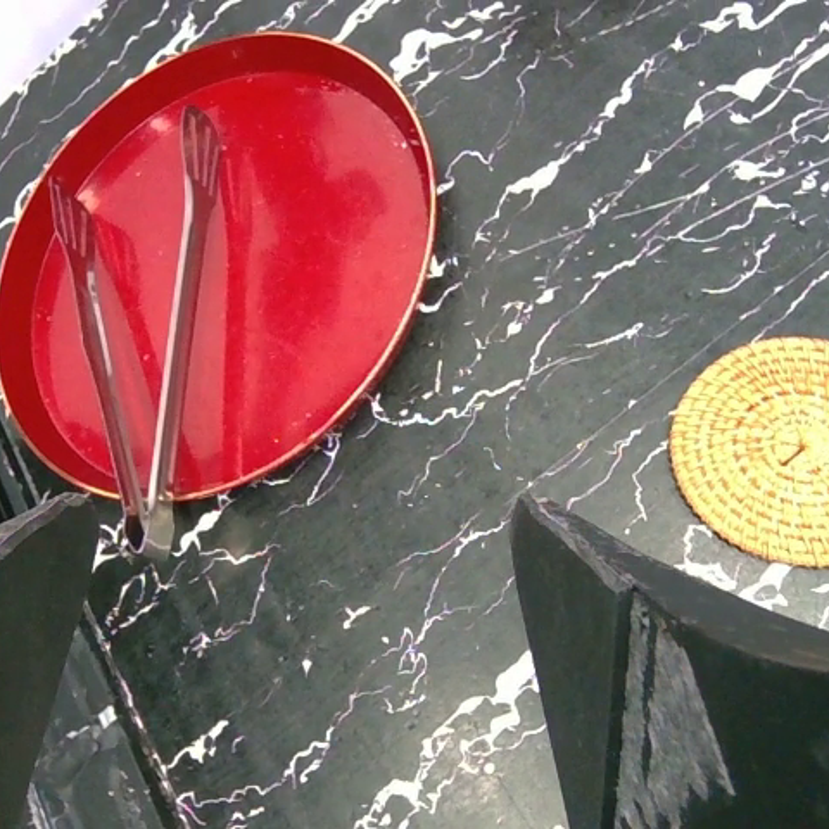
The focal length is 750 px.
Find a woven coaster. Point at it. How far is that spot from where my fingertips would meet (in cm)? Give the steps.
Where the fingertips would meet: pixel (298, 511), depth ≈ 14.9 cm
Woven coaster: pixel (807, 441), depth ≈ 30.8 cm
Ahead = object depth − fingertip depth = 30.8 − 14.9 = 15.9 cm
Right of the fingertips ≈ 20.2 cm
Down from the fingertips ≈ -1.0 cm
Total distance = √(ahead² + right² + down²) = √(15.9² + 20.2² + (-1.0)²) = 25.7 cm
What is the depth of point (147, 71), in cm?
49.7
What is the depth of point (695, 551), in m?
0.318
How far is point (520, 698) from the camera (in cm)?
32.9
